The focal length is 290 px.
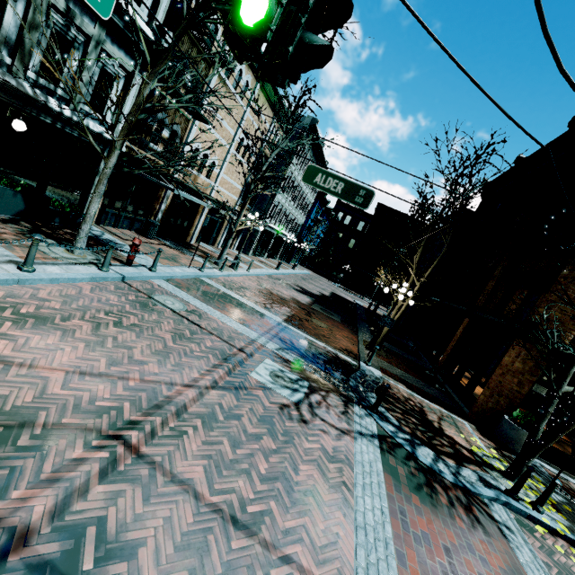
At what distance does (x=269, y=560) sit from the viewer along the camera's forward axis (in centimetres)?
316

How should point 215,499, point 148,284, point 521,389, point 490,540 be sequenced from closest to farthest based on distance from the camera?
1. point 215,499
2. point 490,540
3. point 148,284
4. point 521,389

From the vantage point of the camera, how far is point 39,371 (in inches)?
161

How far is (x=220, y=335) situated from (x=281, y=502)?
478 cm

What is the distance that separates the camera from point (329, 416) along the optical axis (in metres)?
6.63

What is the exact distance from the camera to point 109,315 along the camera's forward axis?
6.34m

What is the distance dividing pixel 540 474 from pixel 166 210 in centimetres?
1945

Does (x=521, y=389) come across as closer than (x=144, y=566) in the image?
No

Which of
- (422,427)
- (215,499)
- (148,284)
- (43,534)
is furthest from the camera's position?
(148,284)

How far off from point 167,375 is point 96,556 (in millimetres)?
2954

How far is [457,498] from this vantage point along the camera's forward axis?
19.4 ft

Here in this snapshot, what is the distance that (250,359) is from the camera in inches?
295

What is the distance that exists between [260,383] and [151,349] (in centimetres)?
248

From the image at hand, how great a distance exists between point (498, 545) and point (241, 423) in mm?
5050

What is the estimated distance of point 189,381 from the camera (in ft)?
17.9

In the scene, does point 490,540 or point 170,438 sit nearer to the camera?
point 170,438

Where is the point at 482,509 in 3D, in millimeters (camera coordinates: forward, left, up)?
(5910, -3999, -4571)

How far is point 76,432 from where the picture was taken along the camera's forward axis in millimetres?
3506

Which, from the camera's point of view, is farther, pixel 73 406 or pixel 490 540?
pixel 490 540

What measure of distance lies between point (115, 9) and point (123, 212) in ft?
24.1

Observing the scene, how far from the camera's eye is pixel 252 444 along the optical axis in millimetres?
4680

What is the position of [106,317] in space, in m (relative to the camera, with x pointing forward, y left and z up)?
(6.21, 3.91, -0.65)

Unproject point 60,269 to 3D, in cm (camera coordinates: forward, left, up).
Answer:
(704, 555, 45)
